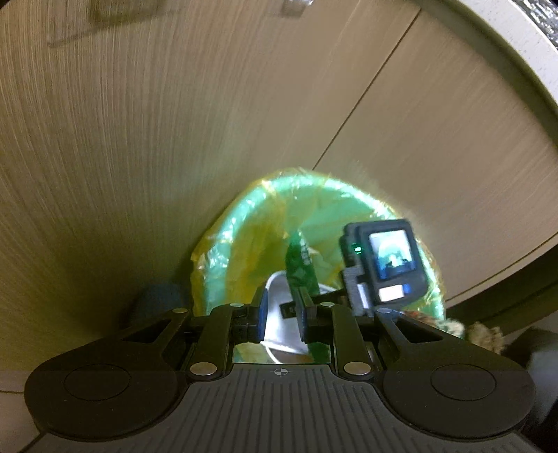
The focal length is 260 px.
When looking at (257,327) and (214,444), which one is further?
(257,327)

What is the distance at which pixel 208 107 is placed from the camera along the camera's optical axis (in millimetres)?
148

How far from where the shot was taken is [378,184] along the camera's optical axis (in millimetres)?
381

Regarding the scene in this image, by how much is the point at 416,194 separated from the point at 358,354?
0.353 m

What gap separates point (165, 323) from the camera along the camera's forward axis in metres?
0.085

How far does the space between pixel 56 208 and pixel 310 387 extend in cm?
12.0

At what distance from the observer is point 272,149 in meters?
0.314

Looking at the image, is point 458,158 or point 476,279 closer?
point 458,158

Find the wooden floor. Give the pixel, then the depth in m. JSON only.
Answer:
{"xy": [139, 139], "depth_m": 0.112}

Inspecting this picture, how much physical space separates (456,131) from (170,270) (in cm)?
39.3

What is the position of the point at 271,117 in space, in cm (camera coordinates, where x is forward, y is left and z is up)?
(24.3, 0.8, 11.3)

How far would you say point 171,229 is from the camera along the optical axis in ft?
0.706

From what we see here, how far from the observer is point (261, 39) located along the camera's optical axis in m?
0.135

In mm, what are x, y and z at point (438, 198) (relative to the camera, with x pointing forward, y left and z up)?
(336, -236, 48)

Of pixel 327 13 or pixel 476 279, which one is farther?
pixel 476 279

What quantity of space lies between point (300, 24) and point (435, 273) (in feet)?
1.200

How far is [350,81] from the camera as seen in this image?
0.295m

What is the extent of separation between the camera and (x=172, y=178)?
167mm
